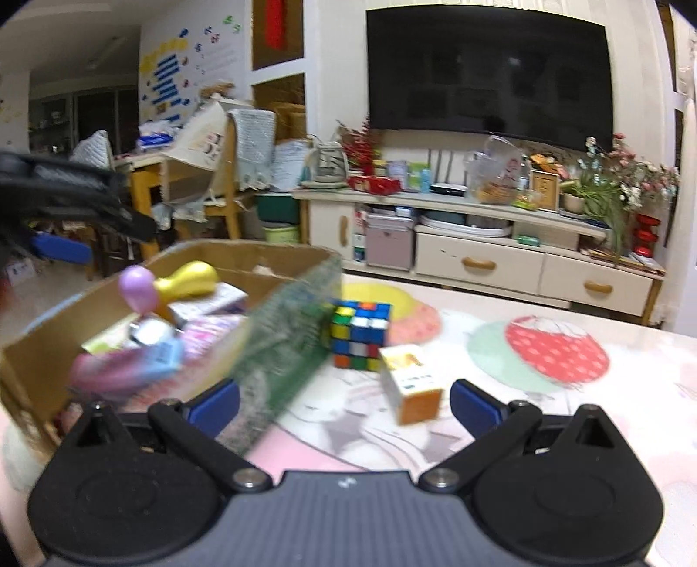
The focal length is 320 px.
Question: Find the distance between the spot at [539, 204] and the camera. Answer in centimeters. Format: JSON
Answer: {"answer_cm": 110.3}

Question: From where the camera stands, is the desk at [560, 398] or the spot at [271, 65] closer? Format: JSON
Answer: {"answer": "desk at [560, 398]"}

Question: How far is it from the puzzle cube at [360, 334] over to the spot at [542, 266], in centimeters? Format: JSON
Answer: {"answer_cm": 110.1}

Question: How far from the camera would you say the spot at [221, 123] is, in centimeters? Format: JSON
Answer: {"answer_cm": 128.1}

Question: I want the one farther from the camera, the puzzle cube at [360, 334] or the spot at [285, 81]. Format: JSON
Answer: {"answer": "spot at [285, 81]"}

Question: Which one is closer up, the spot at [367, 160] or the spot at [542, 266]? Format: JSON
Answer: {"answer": "spot at [542, 266]"}

